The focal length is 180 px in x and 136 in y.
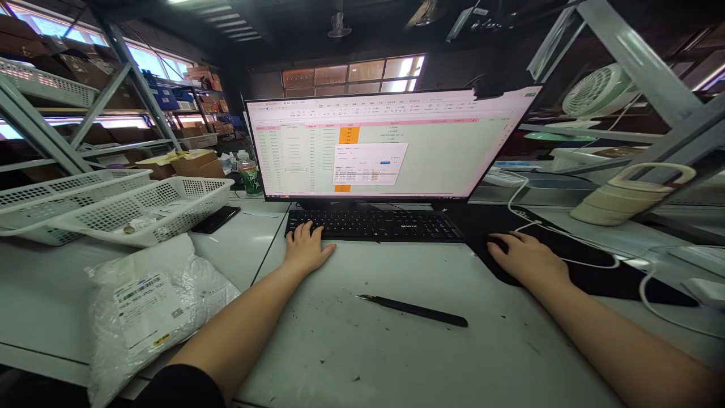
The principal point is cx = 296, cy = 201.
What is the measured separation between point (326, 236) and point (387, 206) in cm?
28.0

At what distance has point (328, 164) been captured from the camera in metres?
0.443

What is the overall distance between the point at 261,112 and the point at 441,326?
601mm

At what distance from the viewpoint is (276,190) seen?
0.514 metres

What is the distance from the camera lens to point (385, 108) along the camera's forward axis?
352mm

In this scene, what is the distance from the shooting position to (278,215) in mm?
600

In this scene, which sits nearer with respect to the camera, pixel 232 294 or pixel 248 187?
pixel 232 294

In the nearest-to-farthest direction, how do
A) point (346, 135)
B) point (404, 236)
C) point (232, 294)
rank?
point (232, 294), point (346, 135), point (404, 236)

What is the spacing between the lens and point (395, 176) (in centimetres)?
44.6

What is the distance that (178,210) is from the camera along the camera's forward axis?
0.501 metres

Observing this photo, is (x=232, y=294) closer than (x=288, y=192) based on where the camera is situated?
Yes

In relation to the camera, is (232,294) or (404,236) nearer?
(232,294)

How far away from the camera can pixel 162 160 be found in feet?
2.547

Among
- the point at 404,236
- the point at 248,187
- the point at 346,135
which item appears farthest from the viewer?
the point at 248,187

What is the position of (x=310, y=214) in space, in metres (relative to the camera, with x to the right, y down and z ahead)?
(0.041, 0.050, 0.534)

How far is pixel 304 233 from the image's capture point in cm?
42.9

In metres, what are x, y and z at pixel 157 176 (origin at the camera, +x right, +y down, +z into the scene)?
(-0.600, -0.148, 0.764)

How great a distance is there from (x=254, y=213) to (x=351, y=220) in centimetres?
32.7

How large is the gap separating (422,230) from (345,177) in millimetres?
271

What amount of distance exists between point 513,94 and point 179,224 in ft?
2.705

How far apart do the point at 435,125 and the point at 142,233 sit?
28.32 inches

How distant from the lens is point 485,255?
397 mm

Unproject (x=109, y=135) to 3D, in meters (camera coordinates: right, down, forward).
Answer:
(-2.365, -1.108, 2.244)
